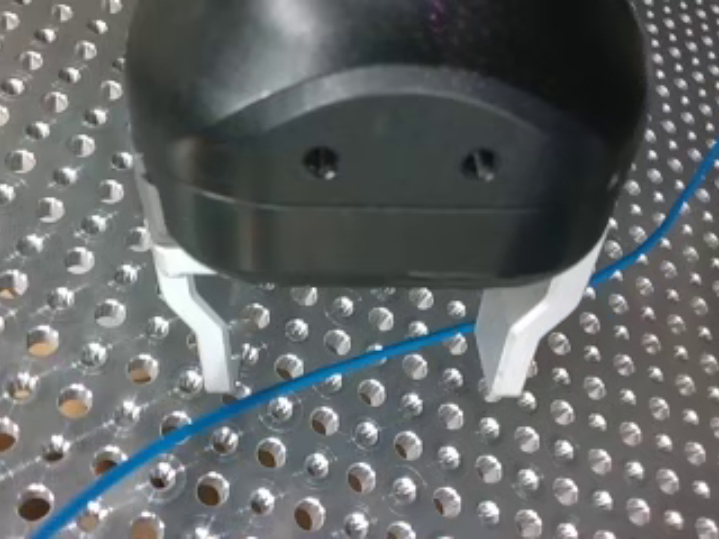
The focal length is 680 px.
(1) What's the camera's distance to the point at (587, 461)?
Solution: 23 cm
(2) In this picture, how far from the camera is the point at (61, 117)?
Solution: 22 cm
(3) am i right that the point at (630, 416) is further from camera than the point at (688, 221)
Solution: no
